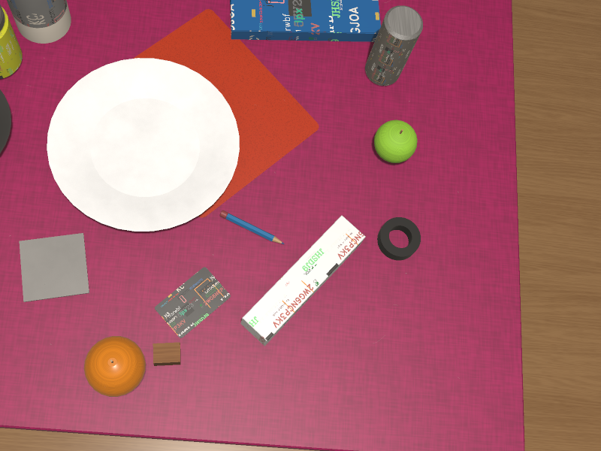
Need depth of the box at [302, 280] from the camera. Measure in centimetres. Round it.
101 centimeters, roughly.
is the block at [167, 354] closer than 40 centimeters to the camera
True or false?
false
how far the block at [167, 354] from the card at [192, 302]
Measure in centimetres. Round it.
Looks like 8 centimeters.
